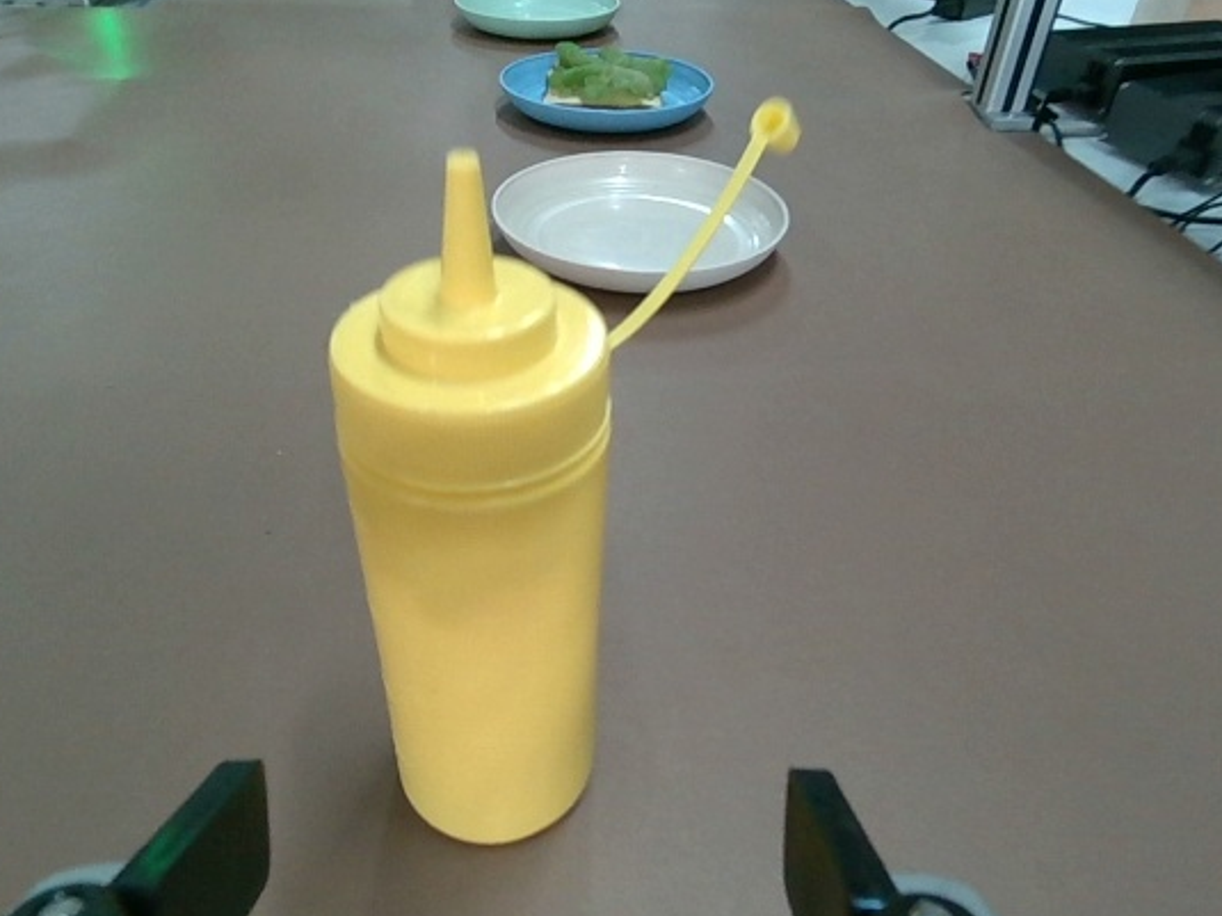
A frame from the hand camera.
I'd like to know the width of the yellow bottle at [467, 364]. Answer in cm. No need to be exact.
5

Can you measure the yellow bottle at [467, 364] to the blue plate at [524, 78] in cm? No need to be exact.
75

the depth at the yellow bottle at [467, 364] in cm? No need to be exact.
17

